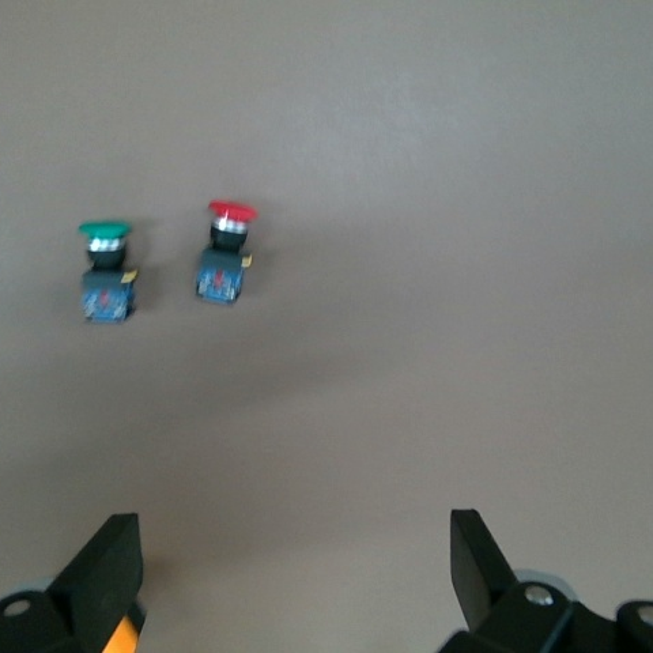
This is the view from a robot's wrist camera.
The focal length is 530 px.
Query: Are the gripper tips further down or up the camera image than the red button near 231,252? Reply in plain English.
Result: The gripper tips are further down in the camera image.
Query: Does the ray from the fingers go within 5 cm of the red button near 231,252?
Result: No.
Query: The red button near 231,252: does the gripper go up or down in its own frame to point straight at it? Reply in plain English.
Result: Shift up.
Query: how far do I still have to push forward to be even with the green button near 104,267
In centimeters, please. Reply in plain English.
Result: I'd say 27.8 cm.
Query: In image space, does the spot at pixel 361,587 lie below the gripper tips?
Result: Yes.
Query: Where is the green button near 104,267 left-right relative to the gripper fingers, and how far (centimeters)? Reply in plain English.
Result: Best guess: 17.2 cm left.
